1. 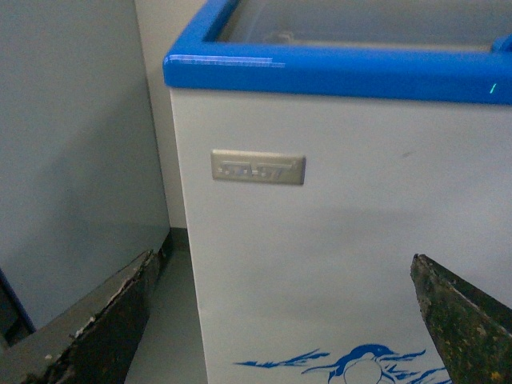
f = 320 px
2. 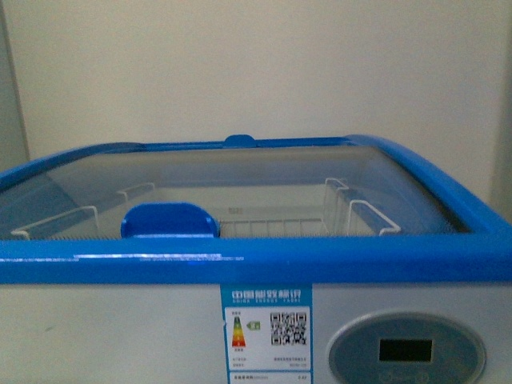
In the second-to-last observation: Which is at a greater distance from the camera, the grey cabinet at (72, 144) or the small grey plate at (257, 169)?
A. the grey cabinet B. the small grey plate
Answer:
A. the grey cabinet
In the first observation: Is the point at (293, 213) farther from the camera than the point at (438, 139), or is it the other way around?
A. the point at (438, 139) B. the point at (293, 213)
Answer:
B. the point at (293, 213)
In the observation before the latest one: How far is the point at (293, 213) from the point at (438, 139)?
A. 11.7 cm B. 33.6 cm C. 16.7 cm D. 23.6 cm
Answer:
A. 11.7 cm
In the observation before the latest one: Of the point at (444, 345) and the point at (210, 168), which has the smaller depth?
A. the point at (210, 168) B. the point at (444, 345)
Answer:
B. the point at (444, 345)
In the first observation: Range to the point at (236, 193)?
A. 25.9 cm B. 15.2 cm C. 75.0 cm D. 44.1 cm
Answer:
A. 25.9 cm
